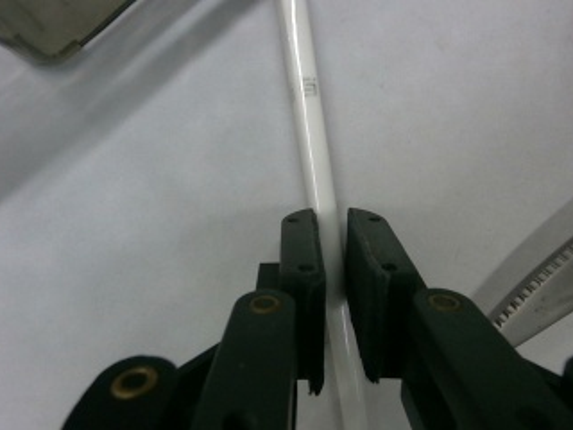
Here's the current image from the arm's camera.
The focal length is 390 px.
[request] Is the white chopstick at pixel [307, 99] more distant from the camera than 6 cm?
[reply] yes
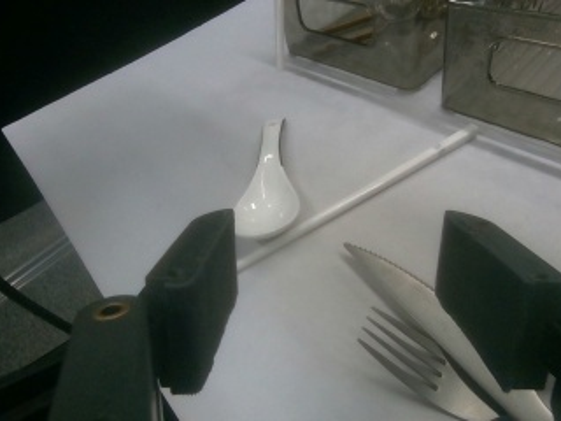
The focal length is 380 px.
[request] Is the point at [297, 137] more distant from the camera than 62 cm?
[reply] no
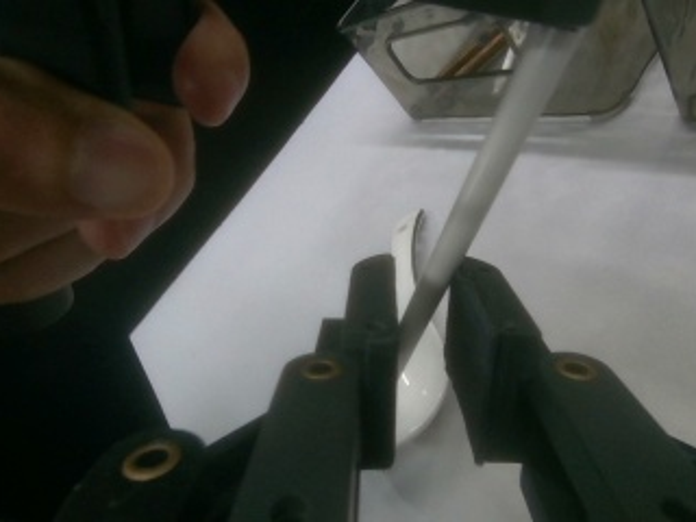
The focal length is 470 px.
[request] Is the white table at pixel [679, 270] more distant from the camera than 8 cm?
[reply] yes
